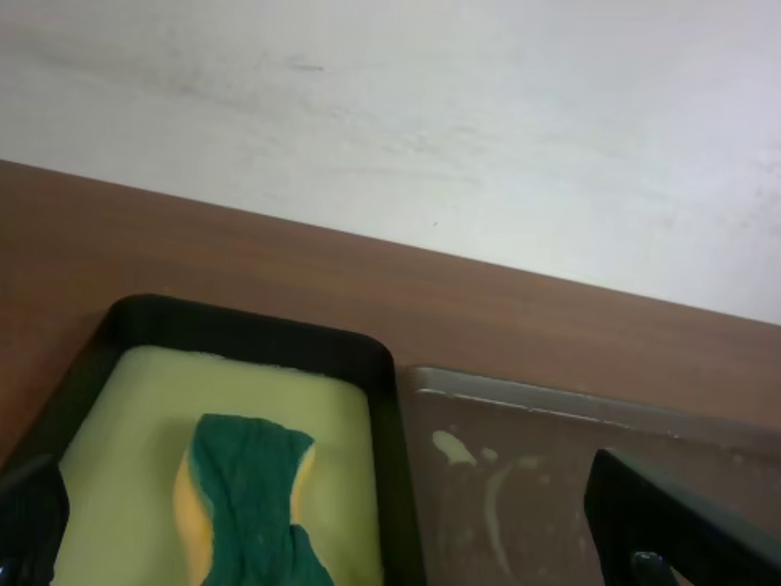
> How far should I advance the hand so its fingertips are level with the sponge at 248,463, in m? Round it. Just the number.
0.13
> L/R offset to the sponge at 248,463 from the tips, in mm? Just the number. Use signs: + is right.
-41
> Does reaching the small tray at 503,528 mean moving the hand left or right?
right
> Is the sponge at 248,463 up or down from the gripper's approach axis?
down
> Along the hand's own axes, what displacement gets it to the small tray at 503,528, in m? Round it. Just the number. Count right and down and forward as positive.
(0.10, 0.19, 0.15)
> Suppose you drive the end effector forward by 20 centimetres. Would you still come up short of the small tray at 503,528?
no
